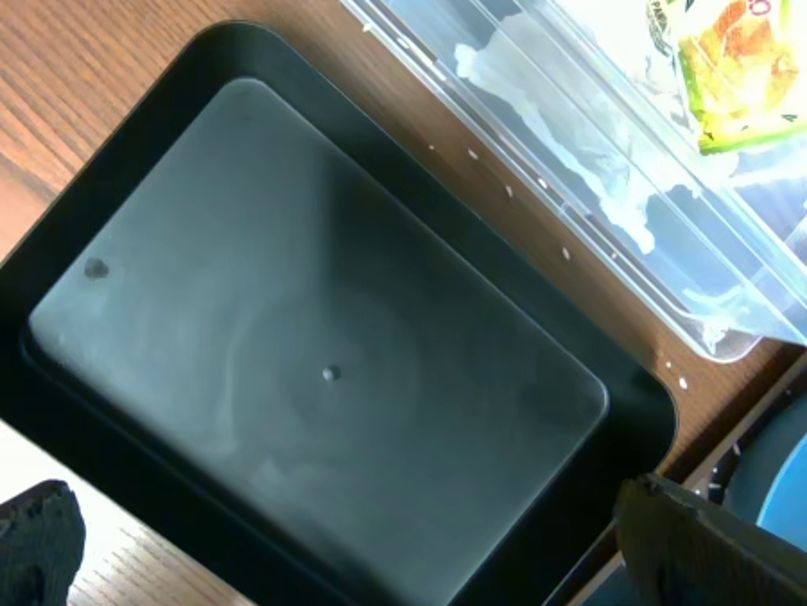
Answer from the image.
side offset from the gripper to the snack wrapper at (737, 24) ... 6.3 in to the right
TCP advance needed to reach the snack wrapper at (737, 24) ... 7.5 in
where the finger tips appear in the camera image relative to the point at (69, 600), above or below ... above
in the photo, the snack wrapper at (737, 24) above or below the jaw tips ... above
